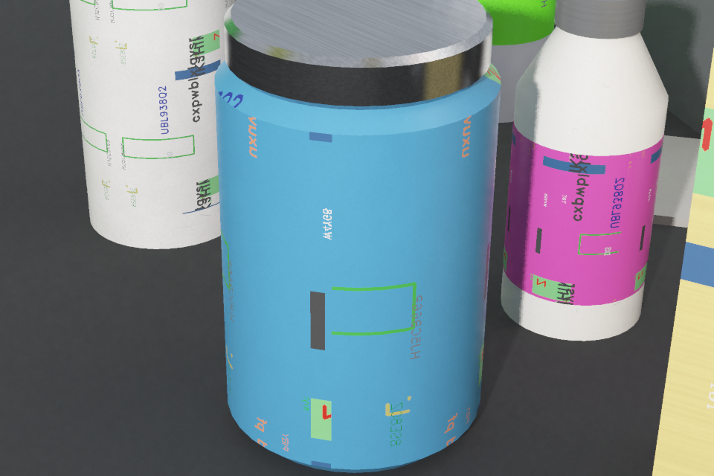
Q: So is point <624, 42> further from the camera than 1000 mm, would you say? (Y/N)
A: N
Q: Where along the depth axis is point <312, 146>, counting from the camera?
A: 371 mm
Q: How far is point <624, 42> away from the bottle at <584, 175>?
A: 46 mm
